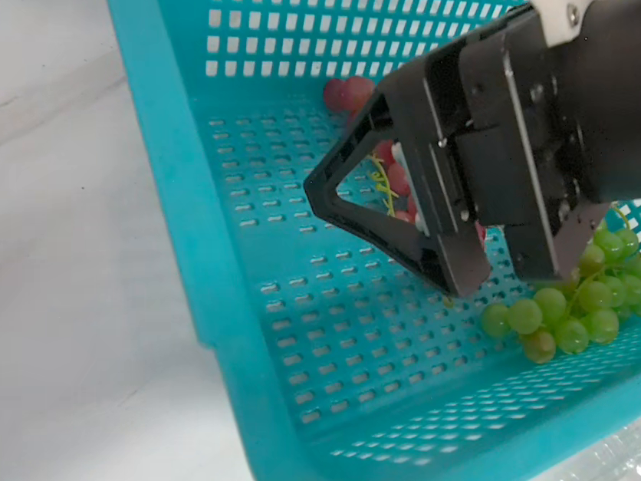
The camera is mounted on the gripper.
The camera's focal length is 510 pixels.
The z-distance from the camera to point column 373, row 343 is 26.4 cm.
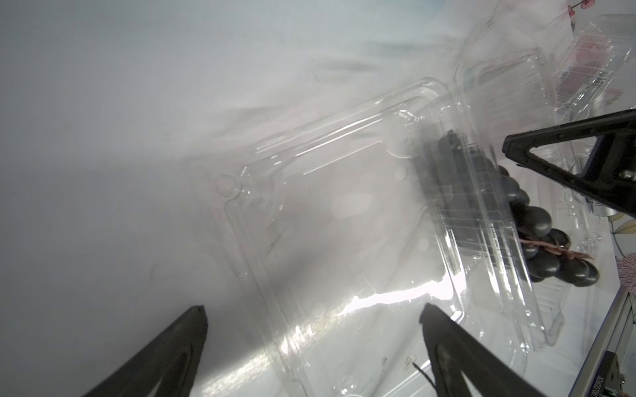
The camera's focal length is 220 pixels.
The z-distance from the camera to point column 166, row 81 is 9.8 cm.
